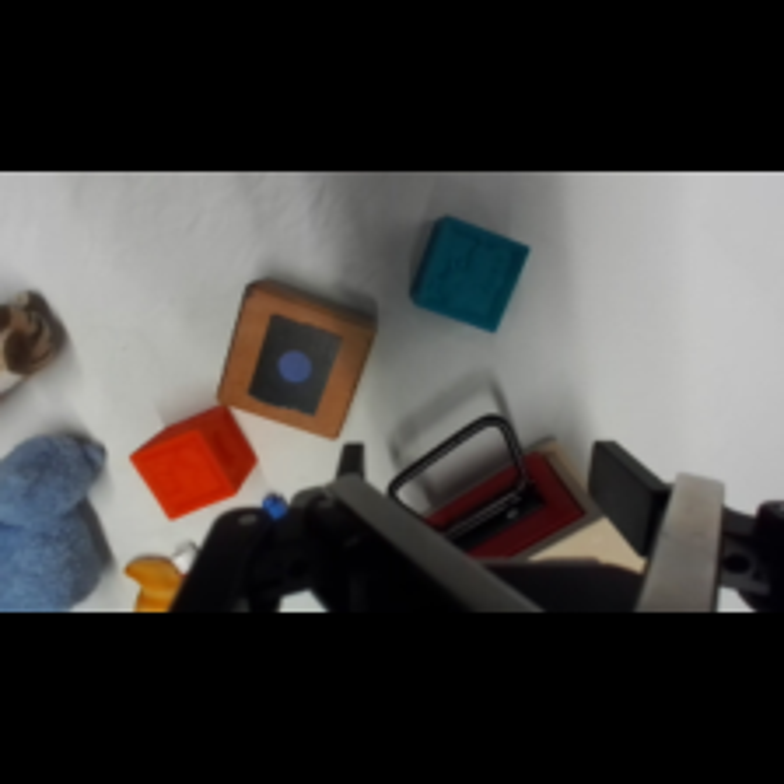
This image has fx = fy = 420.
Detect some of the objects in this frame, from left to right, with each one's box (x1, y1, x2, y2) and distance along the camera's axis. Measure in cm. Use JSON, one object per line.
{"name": "blue plush toy", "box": [0, 438, 105, 612], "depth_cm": 31.4}
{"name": "brown and white toy", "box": [0, 294, 63, 396], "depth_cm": 28.3}
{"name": "orange toy", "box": [126, 560, 186, 612], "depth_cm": 36.3}
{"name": "orange toy", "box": [133, 406, 259, 522], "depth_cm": 29.0}
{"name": "wooden box", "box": [217, 280, 374, 438], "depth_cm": 28.1}
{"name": "teal cube", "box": [410, 217, 528, 332], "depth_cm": 25.7}

